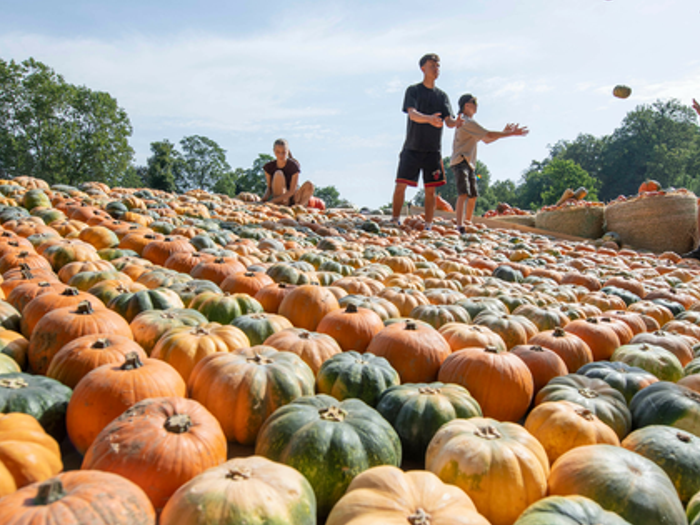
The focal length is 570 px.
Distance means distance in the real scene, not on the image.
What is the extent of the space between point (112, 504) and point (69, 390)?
113 centimetres

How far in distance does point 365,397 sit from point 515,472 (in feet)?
2.96

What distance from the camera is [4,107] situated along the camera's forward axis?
173 feet

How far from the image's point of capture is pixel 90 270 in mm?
4503

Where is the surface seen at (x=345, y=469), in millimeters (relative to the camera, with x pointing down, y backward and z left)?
(731, -1983, 12)

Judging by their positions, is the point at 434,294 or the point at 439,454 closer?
the point at 439,454

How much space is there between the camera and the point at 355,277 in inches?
194

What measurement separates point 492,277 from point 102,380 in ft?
14.8

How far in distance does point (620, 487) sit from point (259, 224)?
720cm

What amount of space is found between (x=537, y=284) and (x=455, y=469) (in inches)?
163

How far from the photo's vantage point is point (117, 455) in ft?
6.08

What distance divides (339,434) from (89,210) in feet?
19.7

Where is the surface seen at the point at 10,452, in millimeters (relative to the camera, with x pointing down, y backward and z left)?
(582, -1778, 1029)

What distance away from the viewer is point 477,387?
2.79 meters

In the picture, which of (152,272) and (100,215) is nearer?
(152,272)

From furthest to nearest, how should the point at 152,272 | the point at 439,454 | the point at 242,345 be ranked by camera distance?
1. the point at 152,272
2. the point at 242,345
3. the point at 439,454

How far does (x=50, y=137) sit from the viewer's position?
53.2m

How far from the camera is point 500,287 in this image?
16.9ft

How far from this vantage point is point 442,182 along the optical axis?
10.1 metres

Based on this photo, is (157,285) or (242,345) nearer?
(242,345)

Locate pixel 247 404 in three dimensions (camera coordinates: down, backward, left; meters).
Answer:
(0.61, -2.46, 0.44)

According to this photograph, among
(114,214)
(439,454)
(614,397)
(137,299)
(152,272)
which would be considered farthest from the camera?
(114,214)

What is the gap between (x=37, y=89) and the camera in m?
53.1
